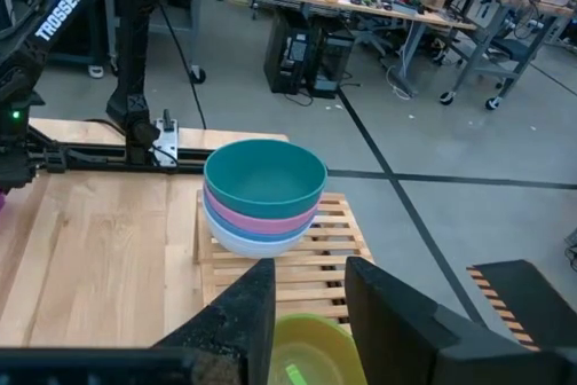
Q: State whether the white bowl located at (246, 248) appears left or right of the gripper. Answer in a sentence.
A: Pretty sure it's left.
Q: where's the yellow bowl located at (315, 370) from the tool tip, lateral vertical and depth
Tell me briefly.
A: 35 millimetres right, 248 millimetres down and 216 millimetres forward, gripper frame.
Q: Tell me which is closer to the gripper: the green bowl located at (265, 173) or the pink bowl located at (269, 227). Answer in a sentence.
A: It's the pink bowl.
Q: Along the gripper's pointing direction, would the white bowl located at (246, 248) lie beyond a 400 millimetres advance? True or false?
A: false
